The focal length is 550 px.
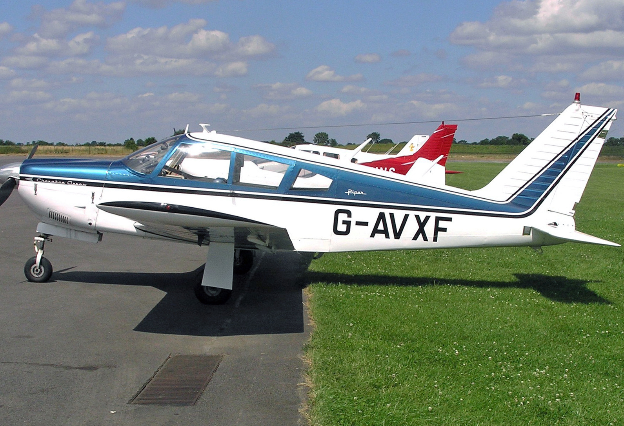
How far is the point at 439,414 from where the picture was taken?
464 cm

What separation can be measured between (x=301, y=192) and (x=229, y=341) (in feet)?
7.75

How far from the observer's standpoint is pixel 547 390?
17.0 ft

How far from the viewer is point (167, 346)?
6264mm

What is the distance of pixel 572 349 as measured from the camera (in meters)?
6.29

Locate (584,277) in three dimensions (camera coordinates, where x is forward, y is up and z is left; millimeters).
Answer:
(9854, -1148, -4833)

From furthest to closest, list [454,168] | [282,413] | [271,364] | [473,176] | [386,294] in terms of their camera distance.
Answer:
[454,168] > [473,176] > [386,294] > [271,364] > [282,413]

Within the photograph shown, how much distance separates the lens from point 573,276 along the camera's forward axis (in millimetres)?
9908

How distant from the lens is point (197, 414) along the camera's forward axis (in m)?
4.62

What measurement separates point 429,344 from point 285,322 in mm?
1948

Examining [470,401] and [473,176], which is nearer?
[470,401]

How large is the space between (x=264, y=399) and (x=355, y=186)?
376 centimetres

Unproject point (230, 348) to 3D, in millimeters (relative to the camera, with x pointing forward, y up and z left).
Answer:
(6305, -1540, 936)

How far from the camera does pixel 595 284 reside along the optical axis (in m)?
9.32

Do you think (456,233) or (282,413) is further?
(456,233)

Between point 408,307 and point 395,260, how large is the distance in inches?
132

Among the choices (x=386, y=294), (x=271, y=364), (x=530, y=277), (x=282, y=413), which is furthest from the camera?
(x=530, y=277)

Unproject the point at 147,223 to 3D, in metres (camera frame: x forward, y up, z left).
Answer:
(6.87, -0.13, 2.04)

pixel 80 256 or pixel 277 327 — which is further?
pixel 80 256

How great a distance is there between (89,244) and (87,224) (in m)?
3.77

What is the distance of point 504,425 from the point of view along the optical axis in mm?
4492

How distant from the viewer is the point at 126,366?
562cm

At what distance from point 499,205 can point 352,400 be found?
453 centimetres
